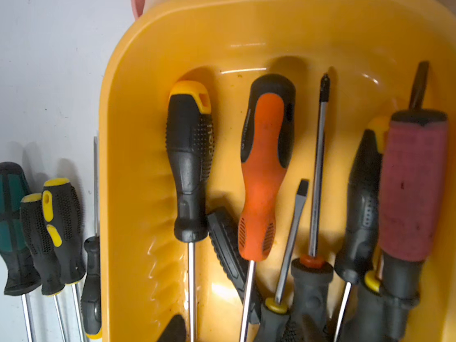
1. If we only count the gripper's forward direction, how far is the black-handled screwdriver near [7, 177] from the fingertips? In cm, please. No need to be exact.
13 centimeters
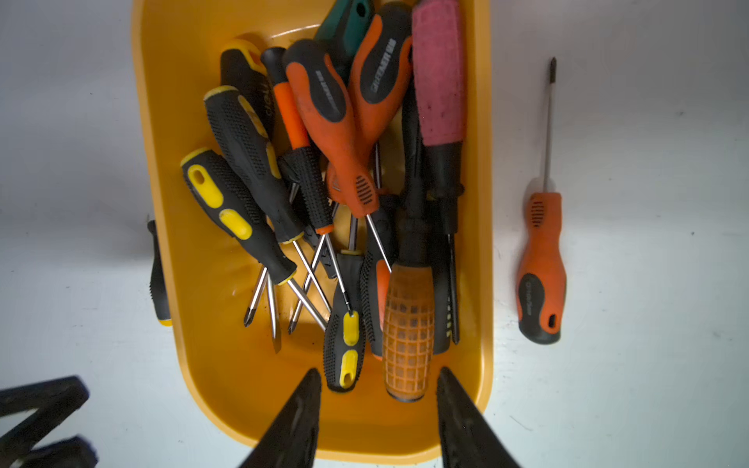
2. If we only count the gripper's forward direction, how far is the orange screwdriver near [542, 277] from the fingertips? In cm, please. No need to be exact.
6 centimeters
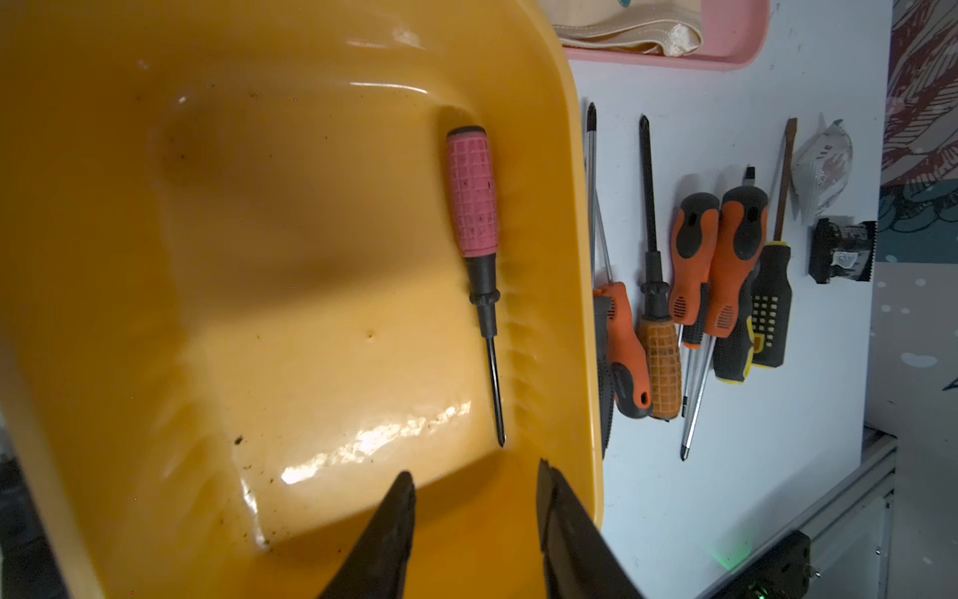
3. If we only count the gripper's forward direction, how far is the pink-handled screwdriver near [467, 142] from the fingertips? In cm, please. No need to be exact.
10 centimeters
